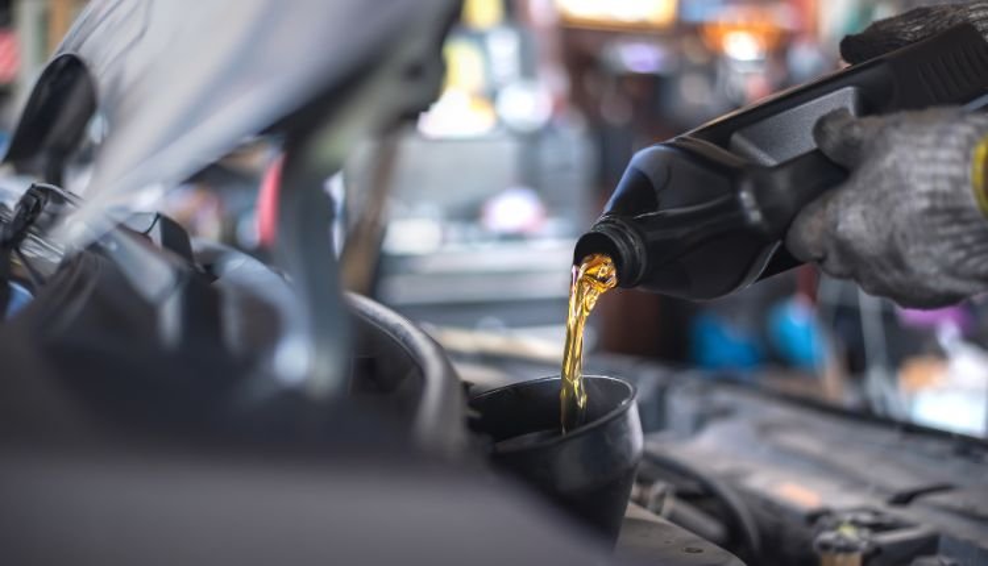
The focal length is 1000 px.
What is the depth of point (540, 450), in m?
0.660
